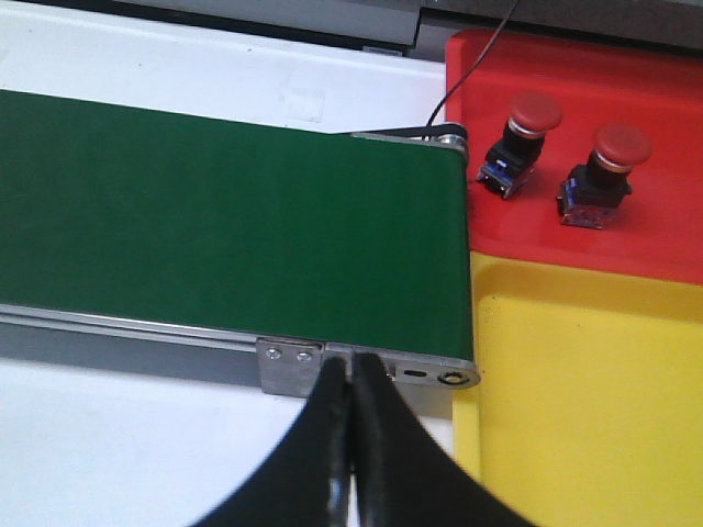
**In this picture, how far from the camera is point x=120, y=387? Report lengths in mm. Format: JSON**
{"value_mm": 318}

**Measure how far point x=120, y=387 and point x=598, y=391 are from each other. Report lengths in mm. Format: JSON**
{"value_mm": 289}

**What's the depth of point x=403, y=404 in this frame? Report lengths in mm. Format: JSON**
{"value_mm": 90}

